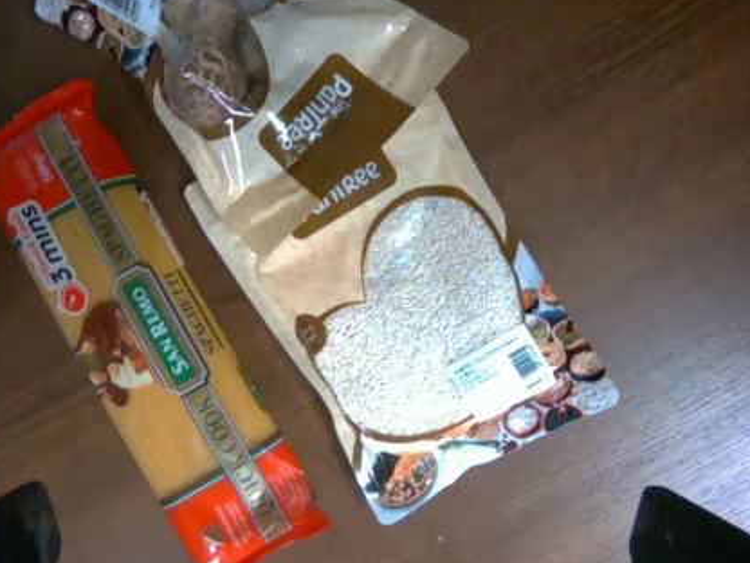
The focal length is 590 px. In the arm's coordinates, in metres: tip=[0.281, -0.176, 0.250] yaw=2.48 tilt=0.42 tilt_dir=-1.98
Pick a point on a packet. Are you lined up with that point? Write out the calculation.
Packet: at (49, 166)
Going straight down, the gripper lands at: (394, 354)
Error right in the image ≈ -0.203 m
Error up in the image ≈ 0.107 m
Image right, in the arm's axes = (cos(yaw), sin(yaw)) = (cos(2.48), sin(2.48)) = (-0.789, 0.614)
Image up, in the arm's axes = (-sin(yaw), cos(yaw)) = (-0.614, -0.789)
Move = error right × image right + error up × image up = -0.203 × (-0.789, 0.614) + 0.107 × (-0.614, -0.789) = (0.094, -0.209) m
Target = tip + move = (0.281, -0.176) + (0.094, -0.209) = (0.375, -0.385) m
Distance to move = √(0.094² + (-0.209)²) = 0.229 m
Lined up (within 0.02 m)? 0.229 ≥ 0.02, so no
